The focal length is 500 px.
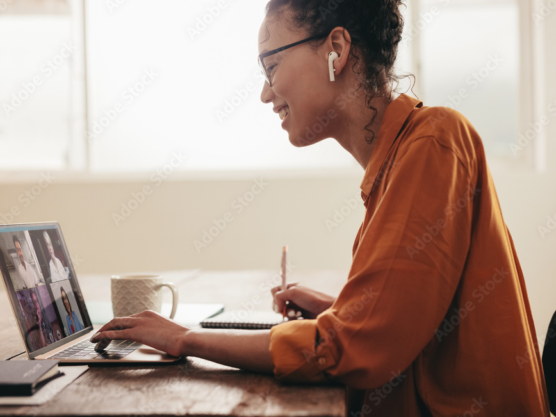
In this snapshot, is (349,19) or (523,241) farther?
(523,241)

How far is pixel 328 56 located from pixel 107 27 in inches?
110

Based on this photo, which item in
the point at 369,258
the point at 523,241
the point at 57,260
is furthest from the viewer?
the point at 523,241

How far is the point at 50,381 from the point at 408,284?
19.9 inches

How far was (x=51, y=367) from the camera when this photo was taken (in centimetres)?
68

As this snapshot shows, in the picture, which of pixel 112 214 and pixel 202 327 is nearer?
pixel 202 327

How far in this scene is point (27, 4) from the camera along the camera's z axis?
3.42 m

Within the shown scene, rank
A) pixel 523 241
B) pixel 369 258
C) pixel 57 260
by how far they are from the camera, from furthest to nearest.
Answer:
pixel 523 241, pixel 57 260, pixel 369 258

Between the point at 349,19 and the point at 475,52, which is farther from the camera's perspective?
the point at 475,52

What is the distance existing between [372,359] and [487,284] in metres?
0.26

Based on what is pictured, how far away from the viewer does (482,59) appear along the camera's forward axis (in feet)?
10.3

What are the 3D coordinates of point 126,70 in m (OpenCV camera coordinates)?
(-1.01, -0.92, 3.34)

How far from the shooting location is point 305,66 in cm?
101

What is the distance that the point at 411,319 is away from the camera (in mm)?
678

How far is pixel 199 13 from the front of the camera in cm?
330

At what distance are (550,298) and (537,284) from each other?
0.12 meters

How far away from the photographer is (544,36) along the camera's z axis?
3.03 meters

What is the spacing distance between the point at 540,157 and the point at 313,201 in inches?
56.5

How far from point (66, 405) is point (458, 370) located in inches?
22.5

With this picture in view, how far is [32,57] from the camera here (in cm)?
341

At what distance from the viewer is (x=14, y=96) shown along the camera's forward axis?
3.44 metres

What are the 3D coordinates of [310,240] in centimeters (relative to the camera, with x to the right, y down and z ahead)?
(21, 21, 318)

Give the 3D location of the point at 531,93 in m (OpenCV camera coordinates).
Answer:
(1.59, -0.72, 3.06)
